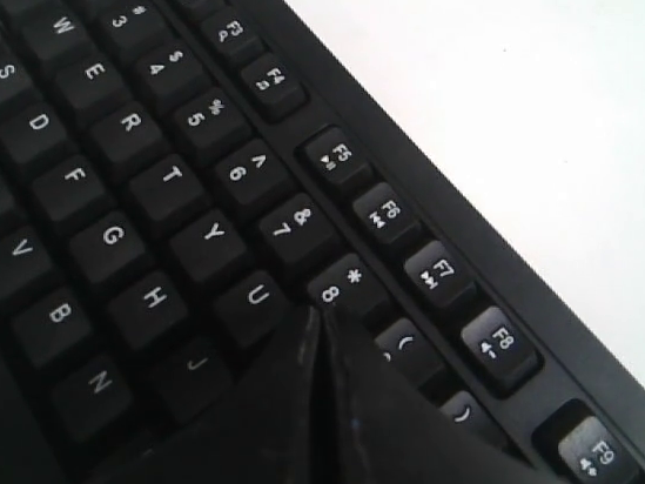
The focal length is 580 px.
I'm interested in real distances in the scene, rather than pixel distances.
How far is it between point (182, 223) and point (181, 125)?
0.084ft

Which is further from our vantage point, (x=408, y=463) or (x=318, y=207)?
(x=318, y=207)

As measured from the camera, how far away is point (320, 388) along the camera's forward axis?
0.102 m

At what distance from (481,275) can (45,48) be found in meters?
0.126

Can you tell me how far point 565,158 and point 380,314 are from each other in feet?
0.259

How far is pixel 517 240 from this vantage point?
0.520 ft

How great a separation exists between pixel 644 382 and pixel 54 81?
0.167m

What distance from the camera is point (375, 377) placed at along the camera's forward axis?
8.6cm

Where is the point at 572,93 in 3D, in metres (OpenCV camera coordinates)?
(0.075, -0.045, 0.174)

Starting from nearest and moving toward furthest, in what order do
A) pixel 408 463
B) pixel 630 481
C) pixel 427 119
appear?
pixel 408 463
pixel 630 481
pixel 427 119

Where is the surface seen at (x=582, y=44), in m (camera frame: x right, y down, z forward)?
(0.080, -0.061, 0.180)

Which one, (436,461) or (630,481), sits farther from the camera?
(630,481)

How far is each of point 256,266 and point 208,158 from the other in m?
0.030

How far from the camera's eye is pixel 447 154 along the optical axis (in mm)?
167

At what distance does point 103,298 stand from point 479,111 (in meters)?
0.116

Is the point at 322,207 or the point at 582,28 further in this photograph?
the point at 582,28

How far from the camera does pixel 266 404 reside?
0.077 meters

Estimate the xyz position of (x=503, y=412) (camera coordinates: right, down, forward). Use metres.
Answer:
(0.037, 0.035, 0.123)

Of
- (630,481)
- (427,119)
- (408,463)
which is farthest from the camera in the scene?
(427,119)

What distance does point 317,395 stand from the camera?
0.101 meters

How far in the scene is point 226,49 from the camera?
0.150m

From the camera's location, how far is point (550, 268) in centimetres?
15.6

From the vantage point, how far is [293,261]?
13.2cm
